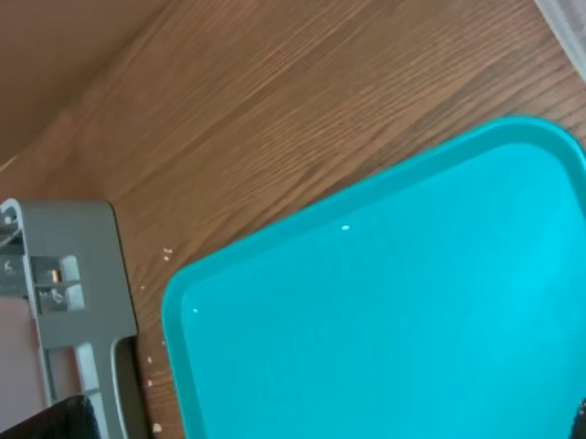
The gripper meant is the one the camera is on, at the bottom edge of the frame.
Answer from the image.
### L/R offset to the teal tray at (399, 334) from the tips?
Right 4.9cm.

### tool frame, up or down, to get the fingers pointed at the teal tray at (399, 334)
Down.

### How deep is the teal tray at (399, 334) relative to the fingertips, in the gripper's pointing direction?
23.9cm.

